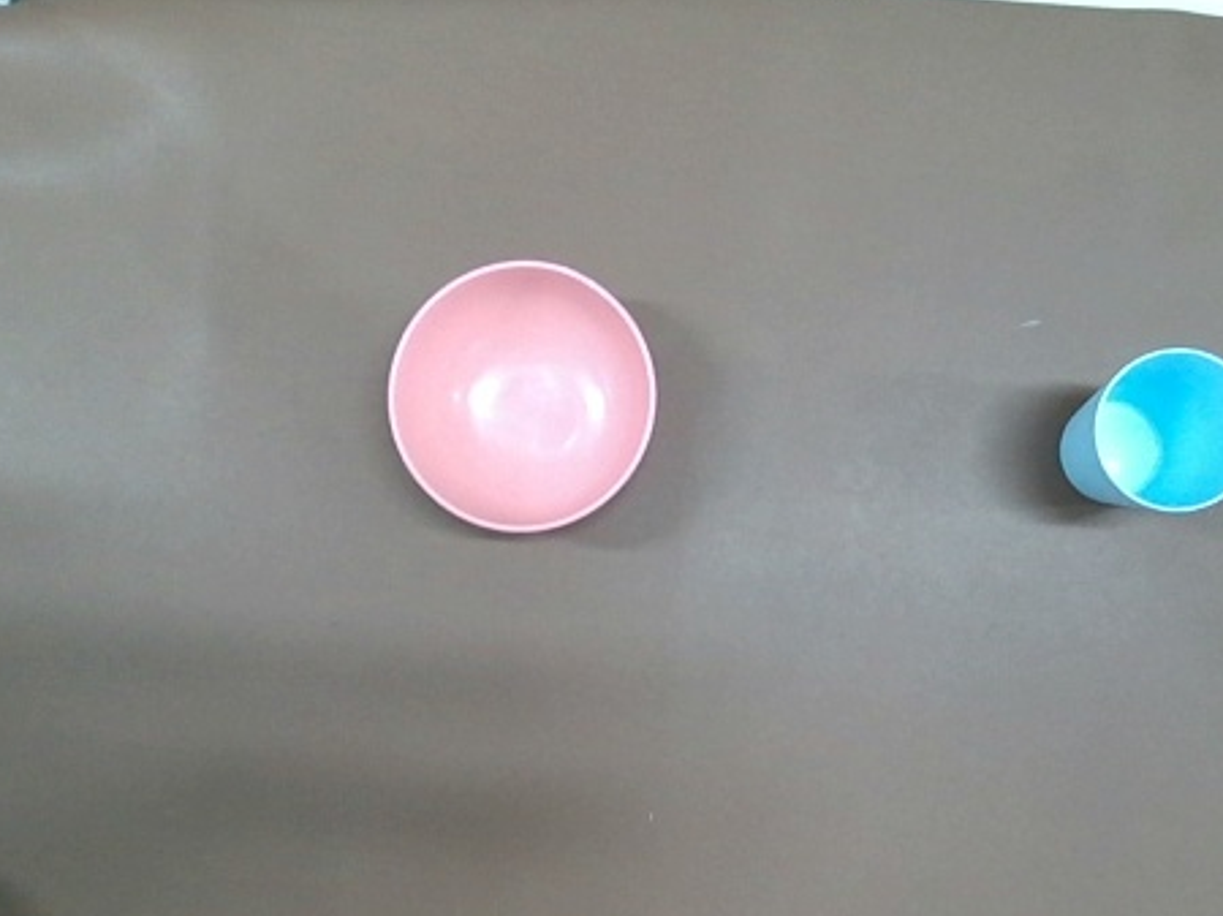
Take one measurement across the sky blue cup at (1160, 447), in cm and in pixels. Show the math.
Actual size ≈ 8.1 cm
Edge pixels: (1160, 351), (1160, 509)
Apparent size = 509 - 351 = 158 px
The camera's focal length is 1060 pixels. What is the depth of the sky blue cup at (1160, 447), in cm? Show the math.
Distance = focal length × actual size / apparent size = 1060 × 8.1 / 158 = 54.3 cm
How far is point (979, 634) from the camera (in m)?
0.565
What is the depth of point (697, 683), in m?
0.571
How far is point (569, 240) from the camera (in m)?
0.570
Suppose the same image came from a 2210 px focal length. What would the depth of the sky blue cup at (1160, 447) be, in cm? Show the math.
Distance = focal length × actual size / apparent size = 2210 × 8.1 / 158 = 113.3 cm
